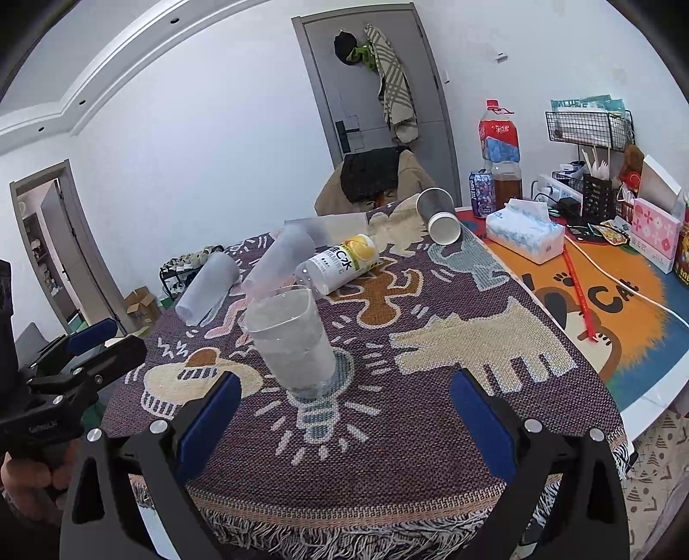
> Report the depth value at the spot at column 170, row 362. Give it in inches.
14.2 in
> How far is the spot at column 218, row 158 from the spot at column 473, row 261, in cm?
194.0 cm
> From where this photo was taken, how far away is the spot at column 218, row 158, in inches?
64.0 in
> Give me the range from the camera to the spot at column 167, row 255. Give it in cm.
202.4 cm
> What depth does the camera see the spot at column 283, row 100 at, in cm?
143.2 cm
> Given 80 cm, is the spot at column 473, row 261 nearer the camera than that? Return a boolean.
true
